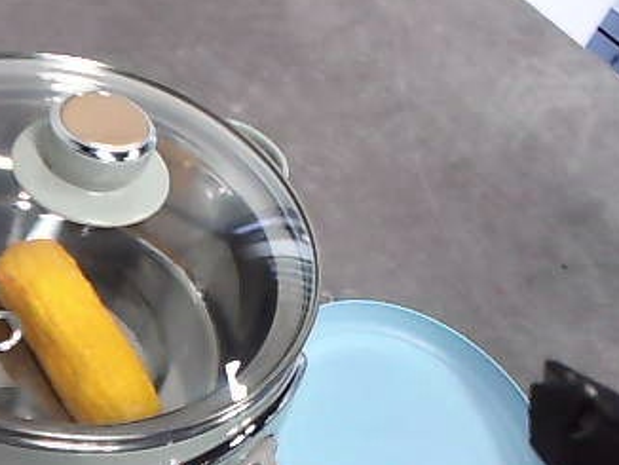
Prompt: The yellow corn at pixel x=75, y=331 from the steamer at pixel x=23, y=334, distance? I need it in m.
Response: About 0.038 m

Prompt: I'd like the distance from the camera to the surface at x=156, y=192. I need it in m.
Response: About 0.372 m

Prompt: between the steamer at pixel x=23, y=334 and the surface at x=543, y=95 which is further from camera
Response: The surface at x=543, y=95

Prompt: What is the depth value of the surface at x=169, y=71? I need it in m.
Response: About 0.750 m

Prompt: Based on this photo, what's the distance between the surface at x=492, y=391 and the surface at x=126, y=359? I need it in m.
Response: About 0.272 m

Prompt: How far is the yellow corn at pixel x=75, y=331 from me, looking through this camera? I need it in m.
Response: About 0.409 m

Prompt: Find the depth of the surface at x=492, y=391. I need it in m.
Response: About 0.582 m

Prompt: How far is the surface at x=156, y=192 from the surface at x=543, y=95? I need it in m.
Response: About 0.684 m

